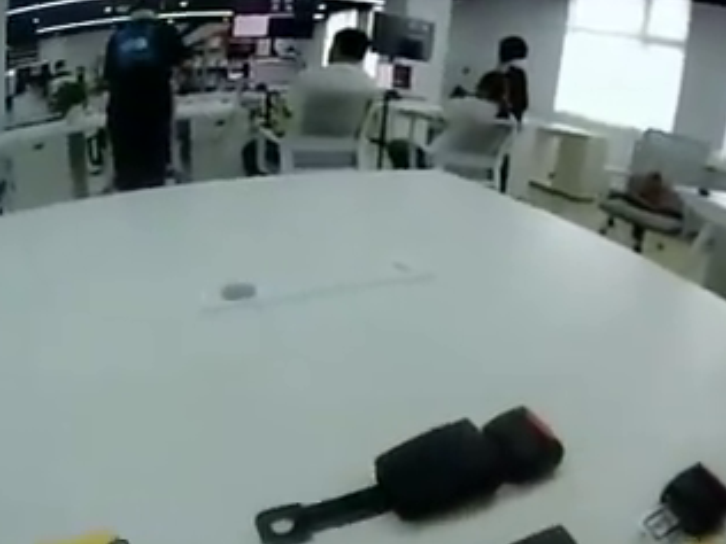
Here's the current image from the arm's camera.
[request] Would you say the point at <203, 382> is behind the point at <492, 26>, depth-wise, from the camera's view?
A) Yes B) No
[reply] B) No
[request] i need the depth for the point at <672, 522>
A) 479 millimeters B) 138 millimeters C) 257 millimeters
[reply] C) 257 millimeters
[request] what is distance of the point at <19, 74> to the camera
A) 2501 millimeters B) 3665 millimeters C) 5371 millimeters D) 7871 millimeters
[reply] B) 3665 millimeters
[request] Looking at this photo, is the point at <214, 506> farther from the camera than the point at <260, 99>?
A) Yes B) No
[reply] B) No
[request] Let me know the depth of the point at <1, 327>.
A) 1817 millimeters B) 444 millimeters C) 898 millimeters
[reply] B) 444 millimeters
